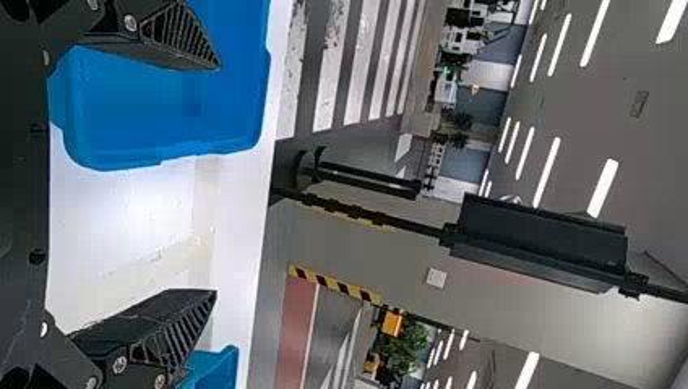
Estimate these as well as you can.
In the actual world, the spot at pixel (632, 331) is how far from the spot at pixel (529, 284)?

About 0.66 meters

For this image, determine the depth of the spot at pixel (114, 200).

About 0.36 meters

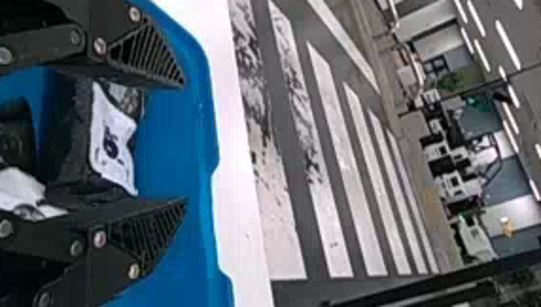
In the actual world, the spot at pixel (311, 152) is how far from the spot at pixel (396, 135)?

About 4.27 meters

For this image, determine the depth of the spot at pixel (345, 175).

About 3.55 meters

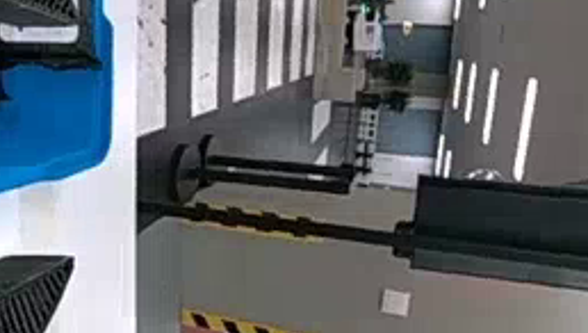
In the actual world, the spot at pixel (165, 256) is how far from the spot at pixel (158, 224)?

About 0.22 meters

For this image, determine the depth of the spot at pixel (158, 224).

About 2.41 meters

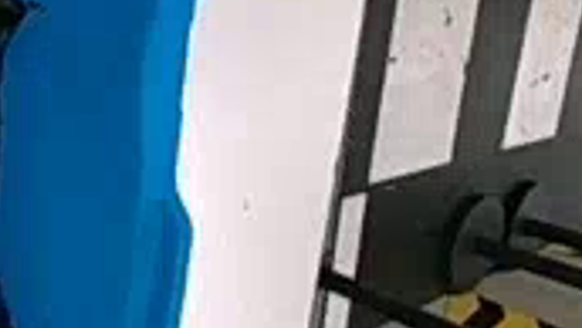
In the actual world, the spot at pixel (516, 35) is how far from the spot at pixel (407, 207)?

About 0.65 meters

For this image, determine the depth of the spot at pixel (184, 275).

About 0.22 meters

